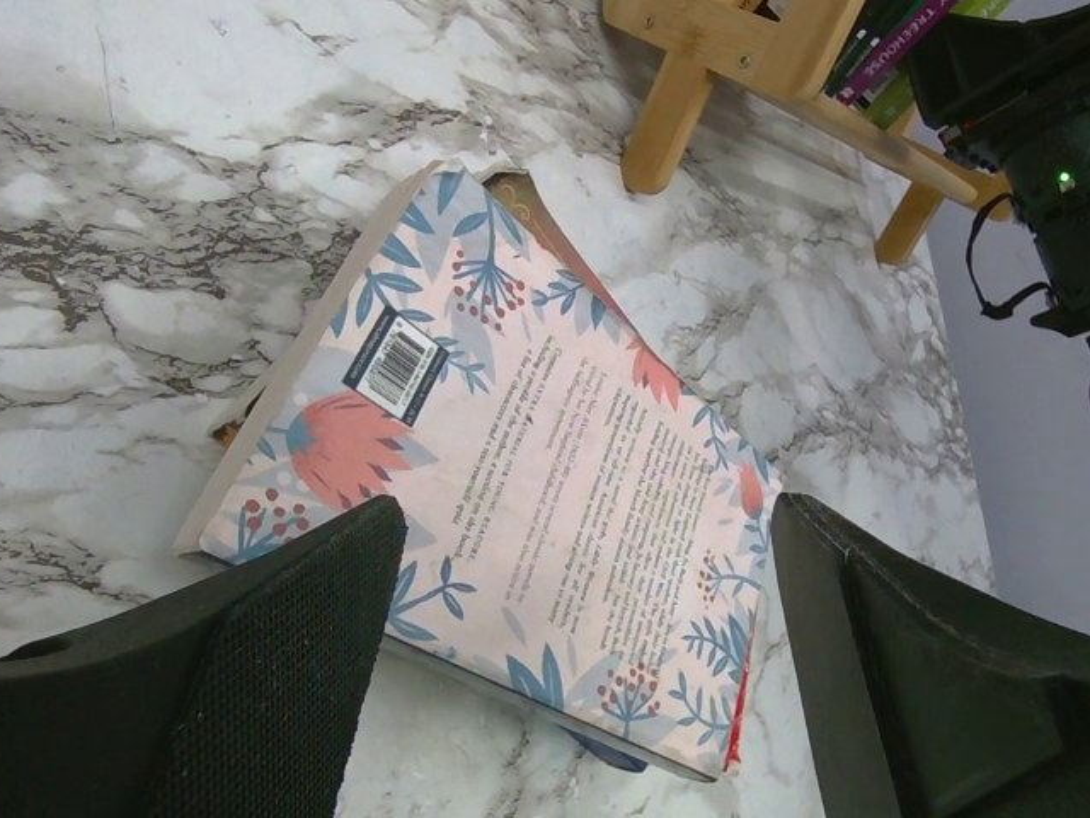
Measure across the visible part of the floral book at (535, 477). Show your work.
Actual size ≈ 13.2 cm
Edge pixels: (448, 669), (616, 302)
Apparent size = √((616 - 448)² + (669 - 302)²) = 404 px
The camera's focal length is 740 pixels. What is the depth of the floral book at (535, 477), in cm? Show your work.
Distance = focal length × actual size / apparent size = 740 × 13.2 / 404 = 24.2 cm
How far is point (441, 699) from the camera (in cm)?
26.7
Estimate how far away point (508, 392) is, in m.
0.228
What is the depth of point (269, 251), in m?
0.251
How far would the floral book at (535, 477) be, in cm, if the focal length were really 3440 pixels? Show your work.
Distance = focal length × actual size / apparent size = 3440 × 13.2 / 404 = 112.4 cm
